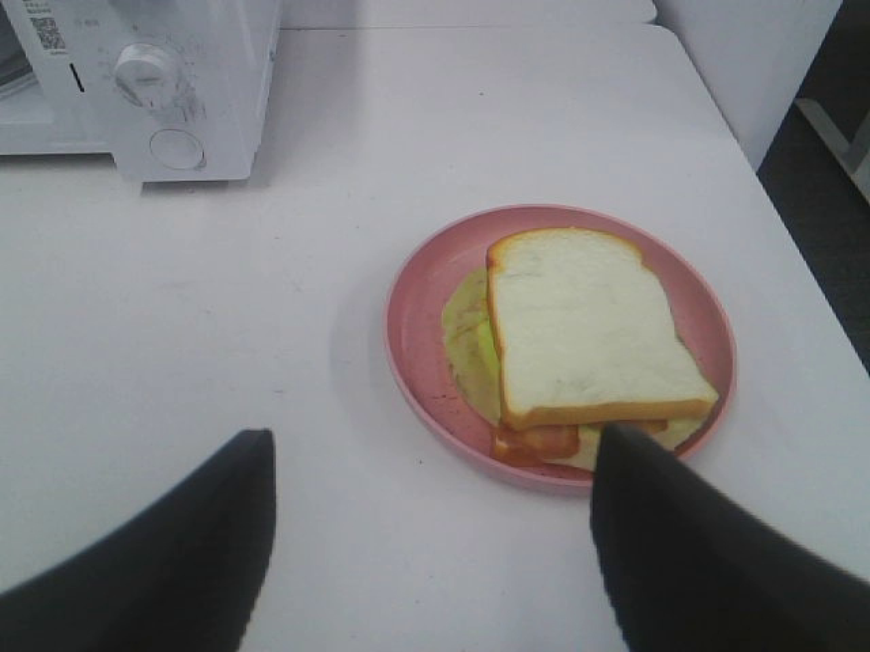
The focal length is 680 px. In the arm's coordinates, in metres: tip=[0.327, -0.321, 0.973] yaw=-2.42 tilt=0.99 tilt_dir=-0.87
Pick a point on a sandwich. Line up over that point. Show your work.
Sandwich: pixel (583, 334)
Going straight down, the gripper lands: below the picture
Gap right in the picture ≈ 0.093 m
Gap up in the picture ≈ 0.156 m
Picture right, in the arm's axes = (cos(yaw), sin(yaw)) = (cos(-2.42), sin(-2.42)) = (-0.751, -0.661)
Picture up, in the arm's axes = (-sin(yaw), cos(yaw)) = (0.661, -0.751)
Move = gap right × picture right + gap up × picture up = 0.093 × (-0.751, -0.661) + 0.156 × (0.661, -0.751) = (0.033, -0.179) m
New position = tip + move = (0.327, -0.321) + (0.033, -0.179) = (0.360, -0.500) m
Length of the move = √(0.033² + (-0.179)²) = 0.182 m
Already lined up (within 0.02 m)? 0.182 ≥ 0.02, so no
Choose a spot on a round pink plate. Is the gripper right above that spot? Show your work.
Round pink plate: pixel (415, 291)
Going straight down, the gripper lands: below the picture
Gap right in the picture ≈ 0.002 m
Gap up in the picture ≈ 0.217 m
Picture right, in the arm's axes = (cos(yaw), sin(yaw)) = (cos(-2.42), sin(-2.42)) = (-0.751, -0.661)
Picture up, in the arm's axes = (-sin(yaw), cos(yaw)) = (0.661, -0.751)
Move = gap right × picture right + gap up × picture up = 0.002 × (-0.751, -0.661) + 0.217 × (0.661, -0.751) = (0.142, -0.164) m
New position = tip + move = (0.327, -0.321) + (0.142, -0.164) = (0.469, -0.485) m
Length of the move = √(0.142² + (-0.164)²) = 0.217 m
Lined up (within 0.02 m)? 0.217 ≥ 0.02, so no
